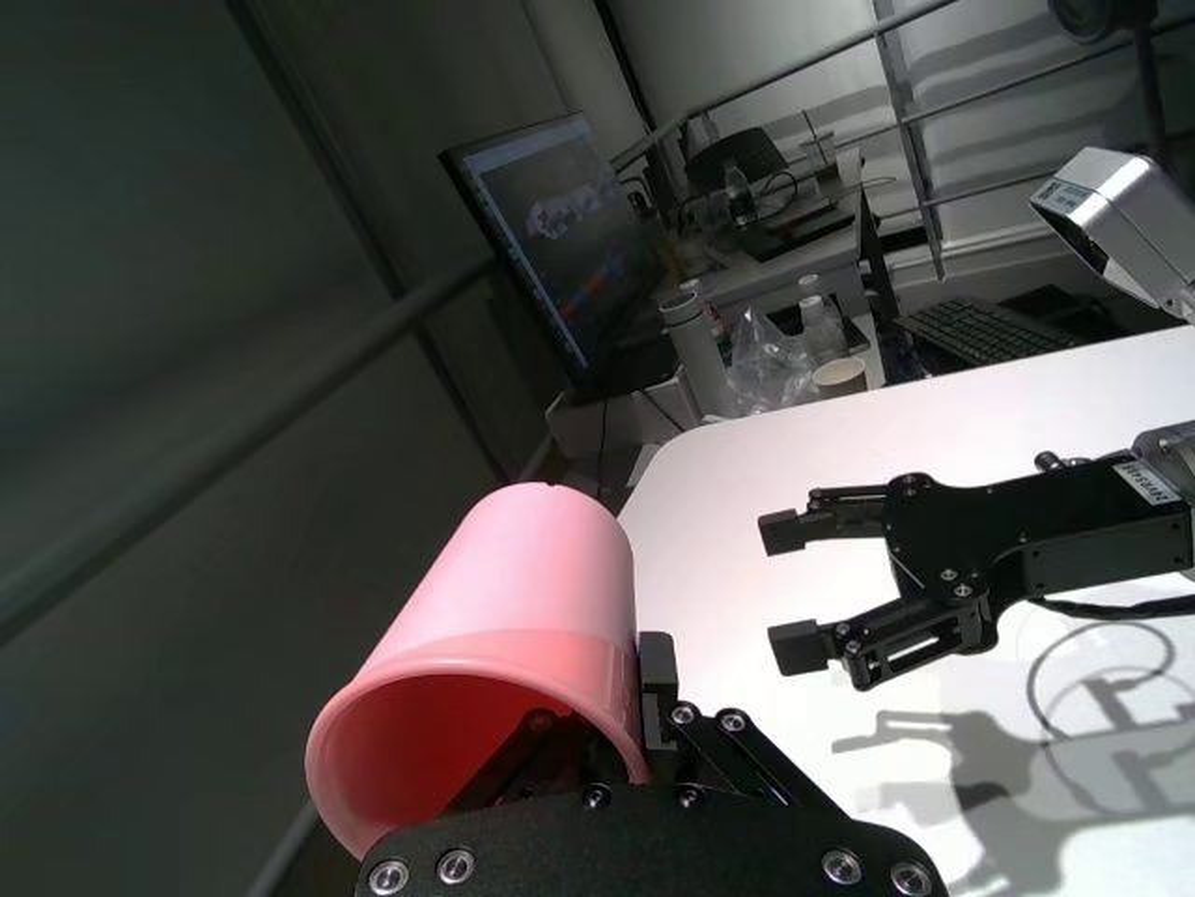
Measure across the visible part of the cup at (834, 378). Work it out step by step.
True size: about 6.9 cm
Edge pixels: (814, 383), (865, 371)
Size in the image = sqrt((865 - 814)^2 + (383 - 371)^2) = 52 px
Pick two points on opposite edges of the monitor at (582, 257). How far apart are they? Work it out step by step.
True size: about 35.1 cm
Edge pixels: (509, 133), (623, 326)
Size in the image = sqrt((623 - 509)^2 + (326 - 133)^2) = 224 px
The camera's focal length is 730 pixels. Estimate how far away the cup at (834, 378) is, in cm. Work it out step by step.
Depth = focal length * true size / size in the image = 730 * 6.9 / 52 = 96.9 cm
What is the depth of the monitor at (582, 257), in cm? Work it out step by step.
Depth = focal length * true size / size in the image = 730 * 35.1 / 224 = 114.4 cm
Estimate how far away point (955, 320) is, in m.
1.301
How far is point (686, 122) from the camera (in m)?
2.899
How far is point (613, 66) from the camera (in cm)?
312.2
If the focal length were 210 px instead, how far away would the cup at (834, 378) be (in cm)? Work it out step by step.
Depth = focal length * true size / size in the image = 210 * 6.9 / 52 = 27.9 cm
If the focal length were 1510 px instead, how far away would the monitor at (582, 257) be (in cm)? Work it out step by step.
Depth = focal length * true size / size in the image = 1510 * 35.1 / 224 = 236.6 cm
